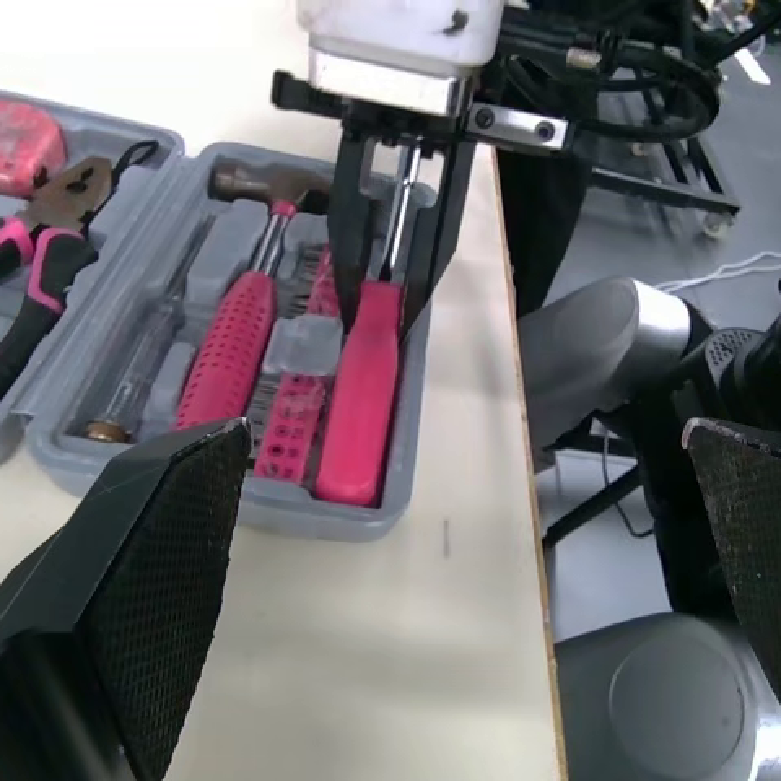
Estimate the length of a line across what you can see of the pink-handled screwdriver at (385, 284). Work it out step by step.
Real size ≈ 12.3 cm
Opposite edges: (344, 502), (411, 149)
Size in pixels = √((411 - 344)² + (502 - 149)²) = 359 px
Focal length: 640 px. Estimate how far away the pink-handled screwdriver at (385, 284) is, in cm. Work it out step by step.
Distance = focal length · real size / size in pixels = 640 · 12.3 / 359 = 21.9 cm
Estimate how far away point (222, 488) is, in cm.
8.8
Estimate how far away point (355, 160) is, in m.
0.217
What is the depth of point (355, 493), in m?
0.199
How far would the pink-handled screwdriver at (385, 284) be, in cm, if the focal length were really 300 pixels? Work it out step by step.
Distance = focal length · real size / size in pixels = 300 · 12.3 / 359 = 10.3 cm
